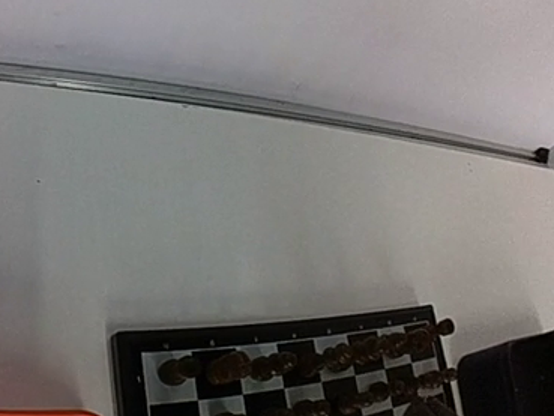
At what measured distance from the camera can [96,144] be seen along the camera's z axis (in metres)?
0.357

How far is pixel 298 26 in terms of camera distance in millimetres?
411

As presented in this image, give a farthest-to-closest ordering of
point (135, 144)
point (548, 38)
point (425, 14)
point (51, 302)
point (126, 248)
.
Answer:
point (548, 38)
point (425, 14)
point (135, 144)
point (126, 248)
point (51, 302)

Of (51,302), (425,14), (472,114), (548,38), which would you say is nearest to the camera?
(51,302)

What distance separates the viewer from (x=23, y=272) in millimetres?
290

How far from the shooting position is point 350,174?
0.484m

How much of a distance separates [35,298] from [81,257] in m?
0.043

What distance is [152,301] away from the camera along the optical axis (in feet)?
1.075

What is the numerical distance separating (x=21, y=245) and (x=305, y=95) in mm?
315

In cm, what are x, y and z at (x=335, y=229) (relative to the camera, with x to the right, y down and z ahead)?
(5.1, 1.8, 44.2)

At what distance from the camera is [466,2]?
0.424 metres

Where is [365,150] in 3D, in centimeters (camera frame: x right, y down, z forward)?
(9.0, -5.6, 51.0)

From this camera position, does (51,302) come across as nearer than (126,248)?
Yes

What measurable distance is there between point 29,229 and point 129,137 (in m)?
0.110

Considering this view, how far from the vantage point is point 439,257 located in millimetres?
502

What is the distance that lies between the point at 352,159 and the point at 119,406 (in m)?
0.317

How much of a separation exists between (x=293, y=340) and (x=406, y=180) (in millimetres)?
242

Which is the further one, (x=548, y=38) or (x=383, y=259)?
(x=548, y=38)

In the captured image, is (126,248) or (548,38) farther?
(548,38)

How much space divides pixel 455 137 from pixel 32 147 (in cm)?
52.7

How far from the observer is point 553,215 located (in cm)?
68.6

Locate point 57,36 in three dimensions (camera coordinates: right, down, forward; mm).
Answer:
(-167, -133, 352)

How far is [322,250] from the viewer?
1.393ft
